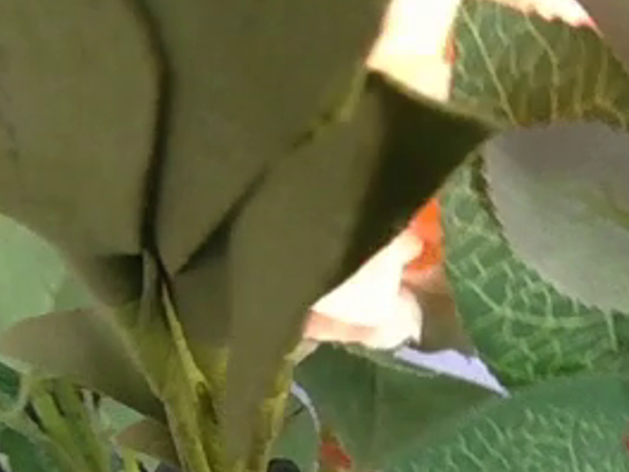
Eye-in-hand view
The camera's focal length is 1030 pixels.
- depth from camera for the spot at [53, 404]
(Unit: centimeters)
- around 18.3 centimeters
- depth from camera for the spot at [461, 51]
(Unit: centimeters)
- around 10.3 centimeters
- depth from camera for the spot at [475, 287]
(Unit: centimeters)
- around 12.2 centimeters
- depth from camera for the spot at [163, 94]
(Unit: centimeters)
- around 7.6 centimeters
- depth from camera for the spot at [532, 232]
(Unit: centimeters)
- around 11.3 centimeters
